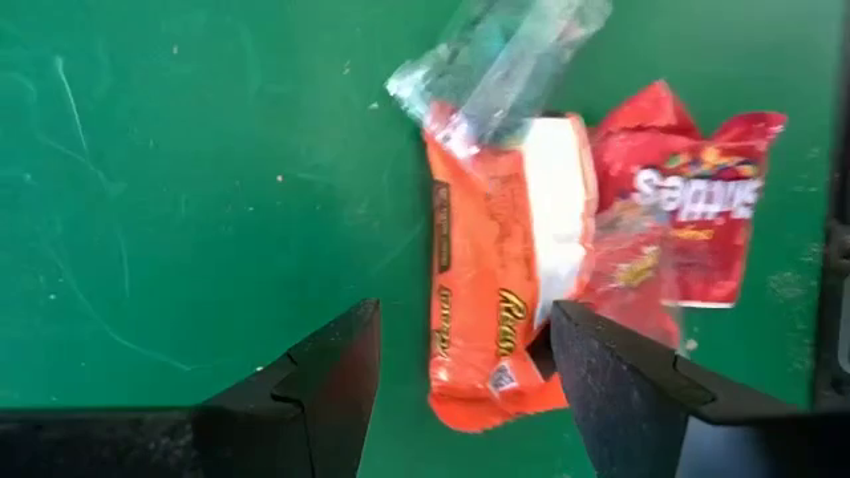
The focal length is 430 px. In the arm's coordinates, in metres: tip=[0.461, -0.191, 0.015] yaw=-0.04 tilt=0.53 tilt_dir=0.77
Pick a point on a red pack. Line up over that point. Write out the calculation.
Red pack: at (678, 171)
Spot straight below the gripper: (468, 318)
Error right in the picture ≈ 0.066 m
Error up in the picture ≈ 0.041 m
Picture right, in the arm's axes = (cos(yaw), sin(yaw)) = (cos(-0.04), sin(-0.04)) = (0.999, -0.040)
Picture up, in the arm's axes = (-sin(yaw), cos(yaw)) = (0.040, 0.999)
Move = error right * picture right + error up * picture up = 0.066 * (0.999, -0.040) + 0.041 * (0.040, 0.999) = (0.068, 0.038) m
New position = tip + move = (0.461, -0.191) + (0.068, 0.038) = (0.529, -0.153) m
Length of the move = sqrt(0.068^2 + 0.038^2) = 0.078 m
Lined up before the move (within 0.02 m)? 0.078 >= 0.02, so no
